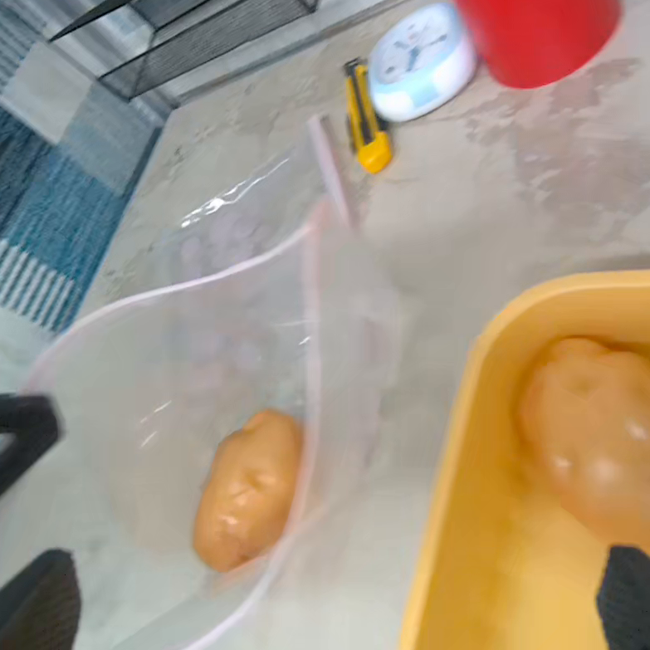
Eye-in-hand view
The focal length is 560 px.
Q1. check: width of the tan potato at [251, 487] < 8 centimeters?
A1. Yep.

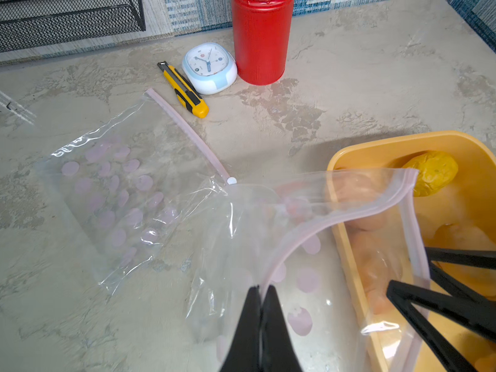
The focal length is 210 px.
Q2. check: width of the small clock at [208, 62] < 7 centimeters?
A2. Nope.

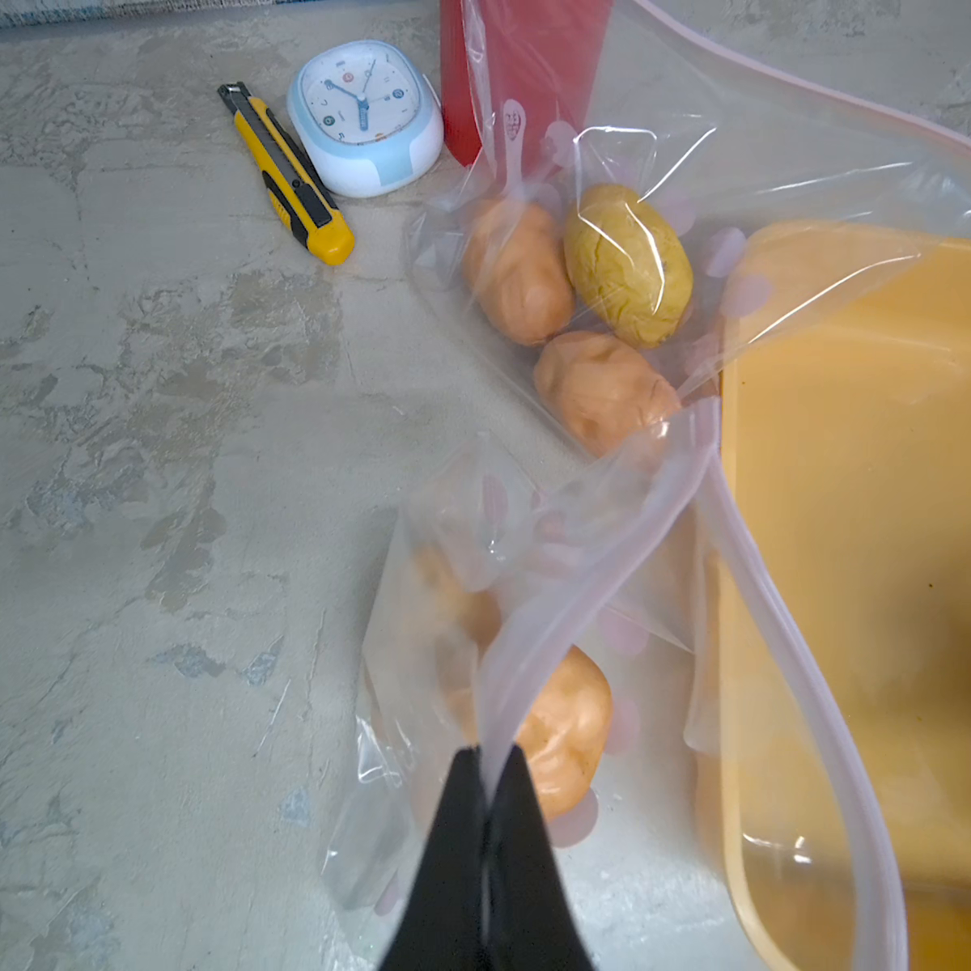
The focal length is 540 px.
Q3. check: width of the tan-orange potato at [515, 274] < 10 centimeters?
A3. Yep.

